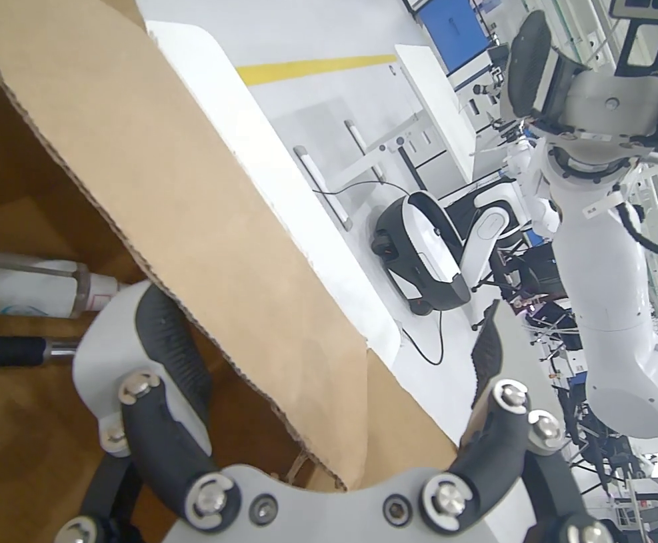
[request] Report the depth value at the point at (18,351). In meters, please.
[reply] I'd say 0.192 m.
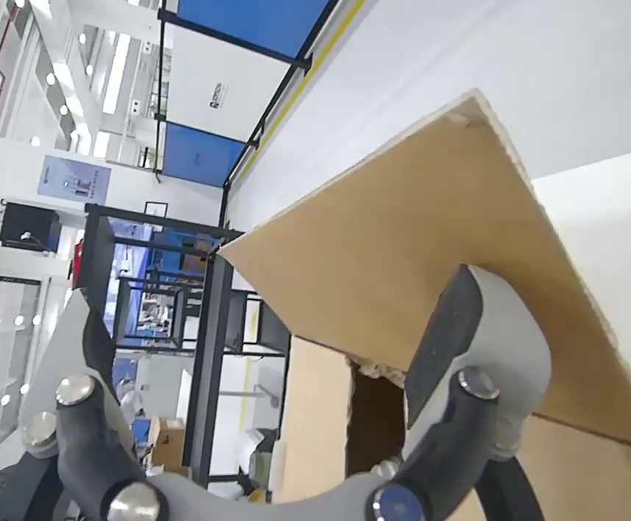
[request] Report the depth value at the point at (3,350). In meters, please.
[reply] I'd say 4.741 m.
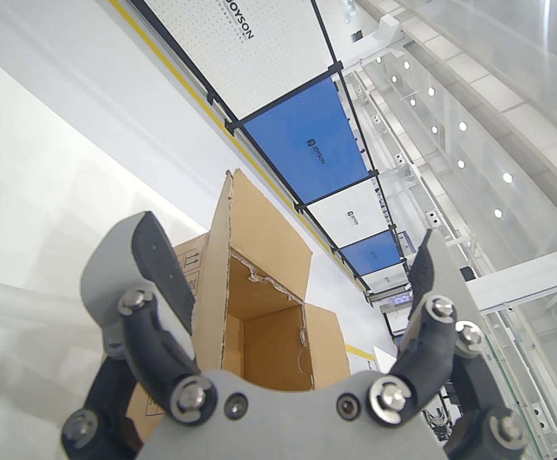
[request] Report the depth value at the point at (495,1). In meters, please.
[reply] I'd say 5.516 m.
